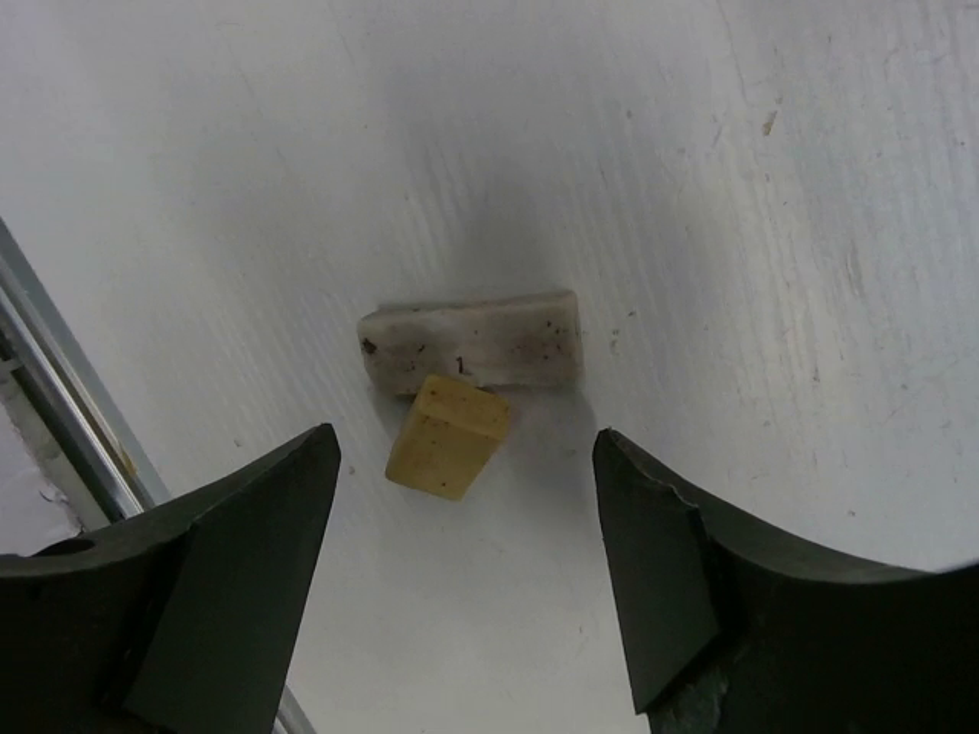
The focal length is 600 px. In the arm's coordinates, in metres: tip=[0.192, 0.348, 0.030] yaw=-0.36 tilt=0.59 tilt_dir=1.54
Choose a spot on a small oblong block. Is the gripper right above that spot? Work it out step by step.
Small oblong block: pixel (471, 341)
Spot straight below the gripper: (464, 442)
Offset right in the picture ≈ 0.002 m
Offset up in the picture ≈ 0.025 m
Picture right, in the arm's axes = (cos(yaw), sin(yaw)) = (cos(-0.36), sin(-0.36)) = (0.936, -0.352)
Picture up, in the arm's axes = (-sin(yaw), cos(yaw)) = (0.352, 0.936)
Move = offset right × picture right + offset up × picture up = 0.002 × (0.936, -0.352) + 0.025 × (0.352, 0.936) = (0.011, 0.023) m
Goal = tip + move = (0.192, 0.348) + (0.011, 0.023) = (0.203, 0.371) m
Length of the move = √(0.011² + 0.023²) = 0.025 m
Lined up (within 0.02 m)? 0.025 ≥ 0.02, so no
